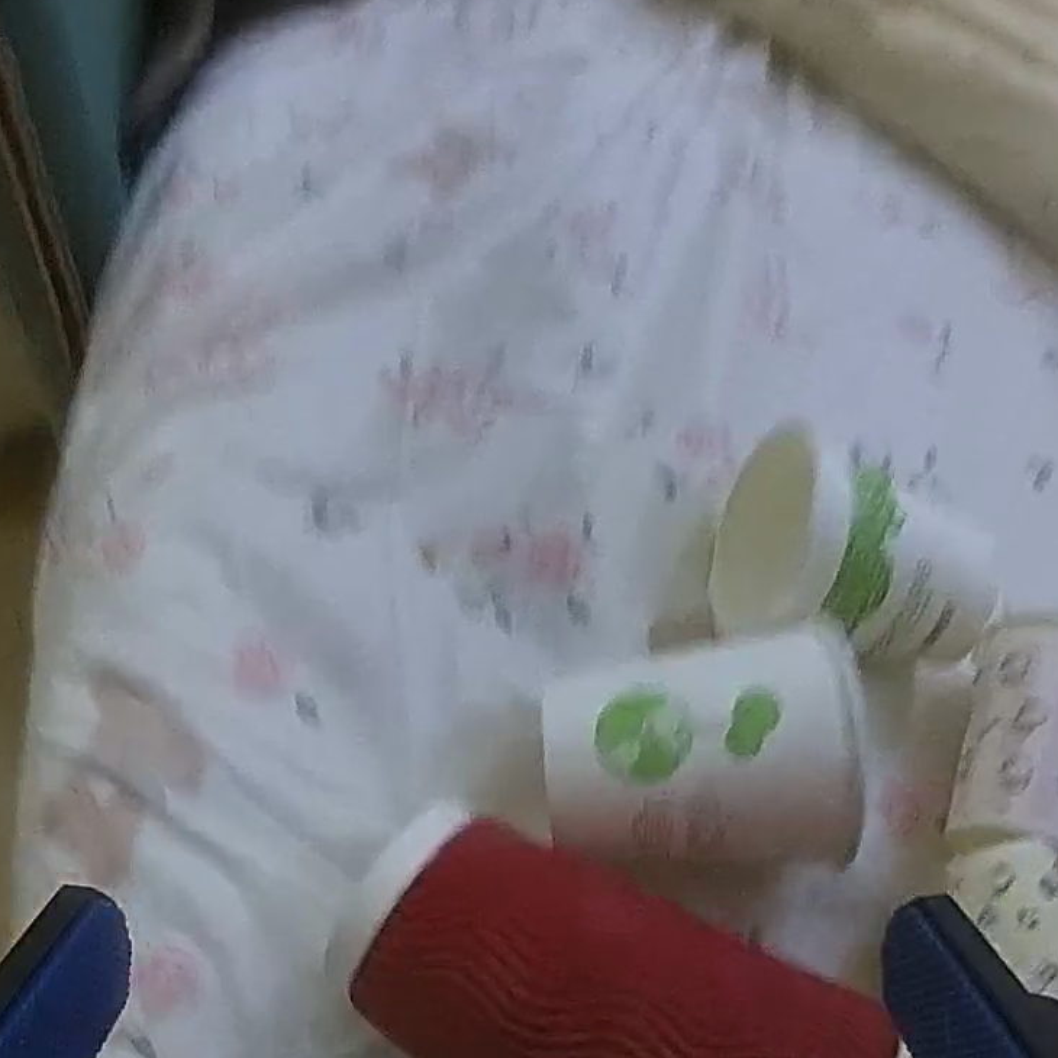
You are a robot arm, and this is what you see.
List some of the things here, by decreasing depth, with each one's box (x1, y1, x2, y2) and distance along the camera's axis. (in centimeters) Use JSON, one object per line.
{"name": "white green paper cup", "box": [709, 423, 1000, 662], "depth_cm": 24.7}
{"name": "white green paper cup", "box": [541, 623, 867, 865], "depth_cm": 21.4}

